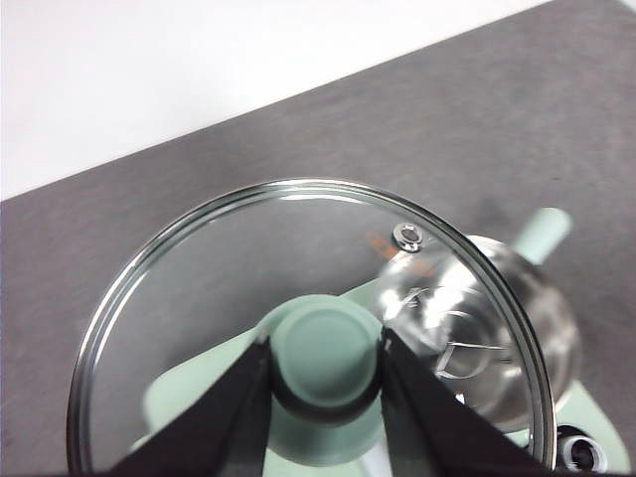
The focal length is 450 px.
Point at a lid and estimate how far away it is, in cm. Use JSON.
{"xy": [370, 260], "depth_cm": 18.5}
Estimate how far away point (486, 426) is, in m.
0.077
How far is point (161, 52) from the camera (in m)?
0.482
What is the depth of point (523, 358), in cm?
15.9
